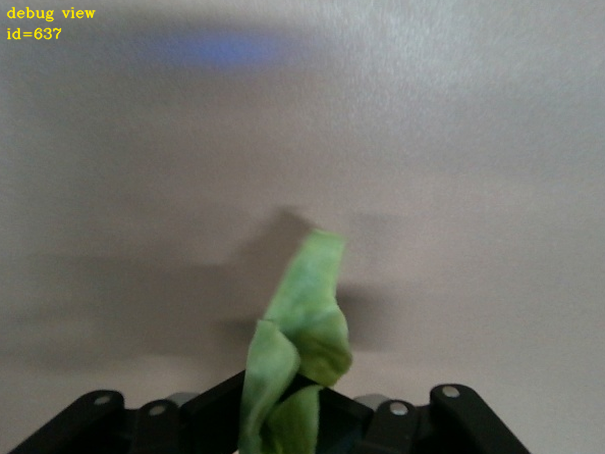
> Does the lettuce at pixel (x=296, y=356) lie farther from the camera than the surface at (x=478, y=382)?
no
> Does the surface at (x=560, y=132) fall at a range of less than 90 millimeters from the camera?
no
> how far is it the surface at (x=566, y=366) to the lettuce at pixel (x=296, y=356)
About 151 millimeters.
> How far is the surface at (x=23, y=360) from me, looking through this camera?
I'd say 164 millimeters.
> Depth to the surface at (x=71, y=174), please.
136 millimeters from the camera.
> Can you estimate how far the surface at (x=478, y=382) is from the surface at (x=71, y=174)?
I get 197 millimeters.
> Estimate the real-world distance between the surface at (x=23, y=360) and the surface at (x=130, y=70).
Somewhere around 129 millimeters.
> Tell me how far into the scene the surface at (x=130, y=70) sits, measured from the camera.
The camera is 124 millimeters from the surface at (x=130, y=70).
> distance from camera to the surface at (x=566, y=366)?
Looks like 190 millimeters.
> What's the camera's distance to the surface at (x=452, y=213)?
It's about 153 millimeters away.
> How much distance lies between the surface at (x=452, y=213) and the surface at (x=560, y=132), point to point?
That's roughly 48 millimeters.
